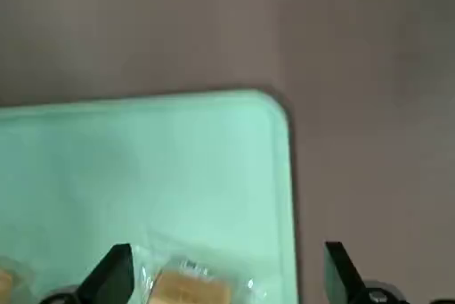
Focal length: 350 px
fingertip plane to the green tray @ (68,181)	6.2 in
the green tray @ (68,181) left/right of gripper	Left
